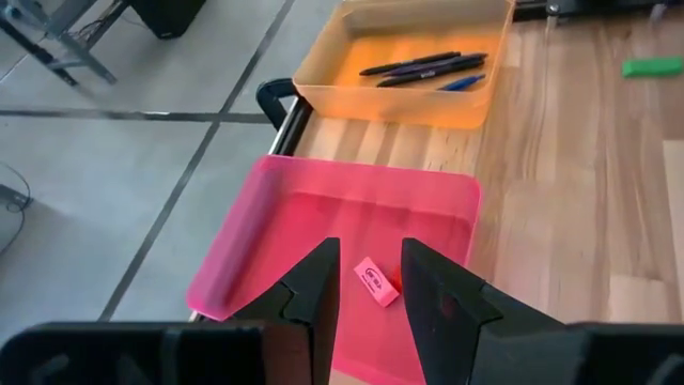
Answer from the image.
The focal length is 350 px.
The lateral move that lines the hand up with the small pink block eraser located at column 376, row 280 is 2.1 centimetres right.
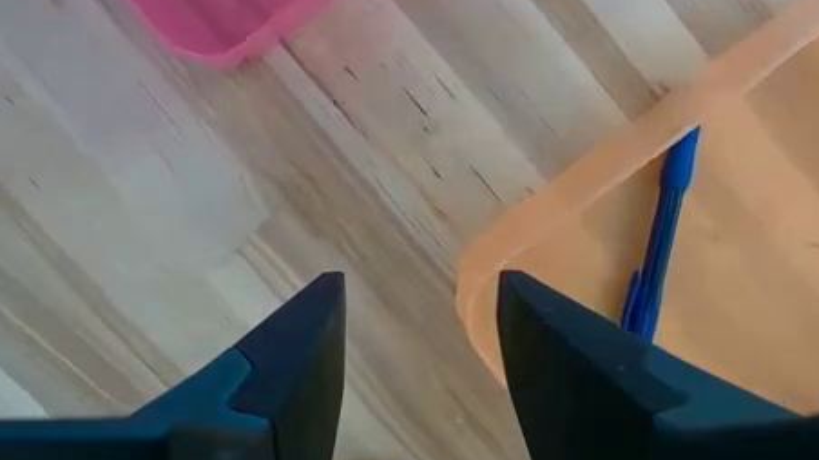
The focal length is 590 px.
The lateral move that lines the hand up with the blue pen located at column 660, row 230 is 11.2 centimetres right.
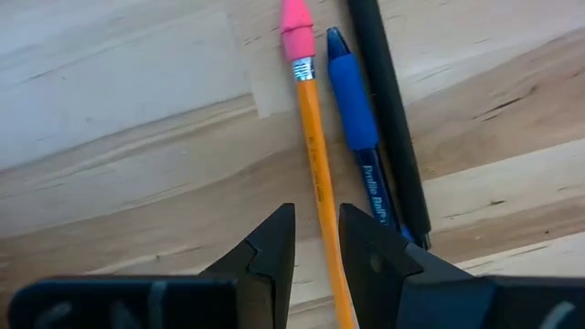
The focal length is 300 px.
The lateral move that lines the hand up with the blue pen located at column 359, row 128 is 1.4 centimetres right.
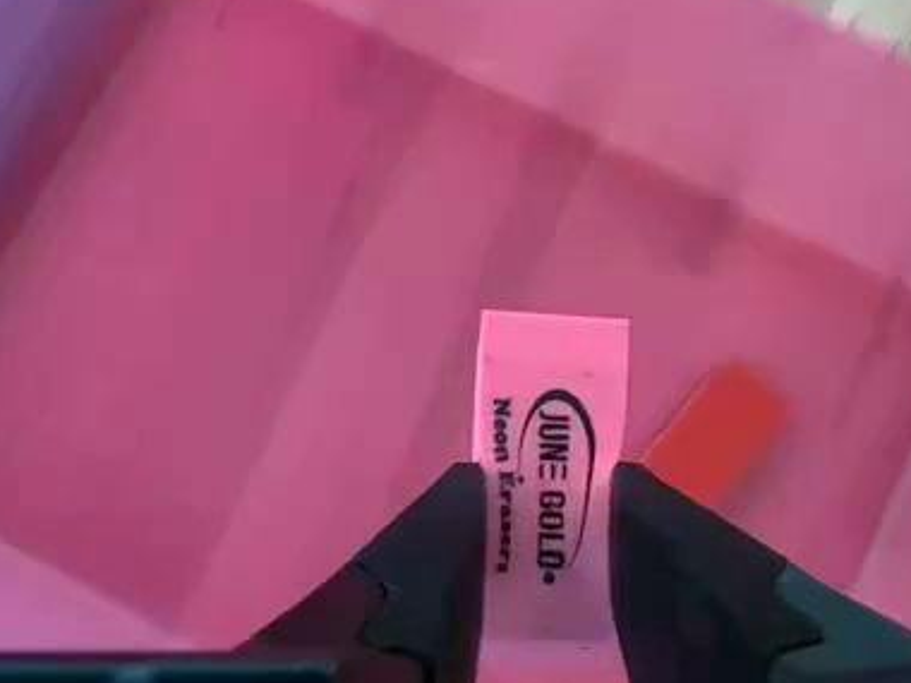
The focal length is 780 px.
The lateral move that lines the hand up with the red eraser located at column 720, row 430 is 4.7 centimetres right.
